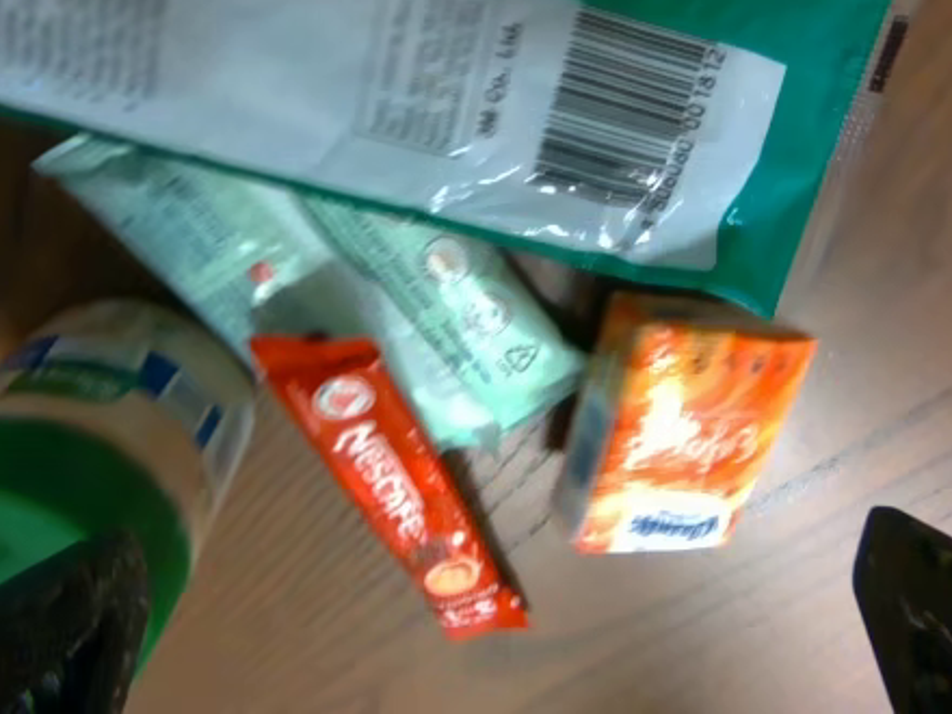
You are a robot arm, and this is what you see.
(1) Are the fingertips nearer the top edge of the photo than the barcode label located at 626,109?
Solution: no
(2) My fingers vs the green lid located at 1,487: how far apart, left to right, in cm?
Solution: 9 to the left
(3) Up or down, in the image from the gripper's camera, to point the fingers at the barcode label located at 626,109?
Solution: up
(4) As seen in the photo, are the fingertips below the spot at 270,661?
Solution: no
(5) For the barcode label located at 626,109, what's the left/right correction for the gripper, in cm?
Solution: 3 to the right
